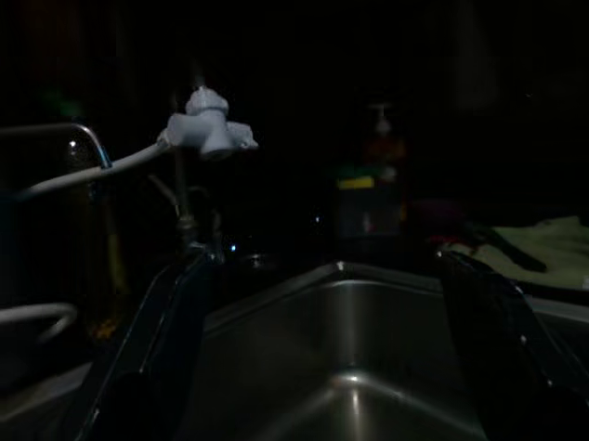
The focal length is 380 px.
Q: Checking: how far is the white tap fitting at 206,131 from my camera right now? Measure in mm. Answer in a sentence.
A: From the lens, the white tap fitting at 206,131 is about 343 mm away.
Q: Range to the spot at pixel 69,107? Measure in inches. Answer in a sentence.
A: The estimated depth of the spot at pixel 69,107 from the camera is 17.0 in.
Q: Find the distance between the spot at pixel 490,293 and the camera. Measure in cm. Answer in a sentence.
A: In this image, the depth of the spot at pixel 490,293 is roughly 8.0 cm.
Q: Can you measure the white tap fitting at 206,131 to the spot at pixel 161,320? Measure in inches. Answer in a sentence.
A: The Euclidean distance from the white tap fitting at 206,131 to the spot at pixel 161,320 measures 11.6 in.
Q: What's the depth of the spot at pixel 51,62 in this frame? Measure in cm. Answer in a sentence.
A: The range from the camera to the spot at pixel 51,62 is 42.8 cm.
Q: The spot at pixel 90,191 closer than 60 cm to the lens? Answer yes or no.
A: Yes
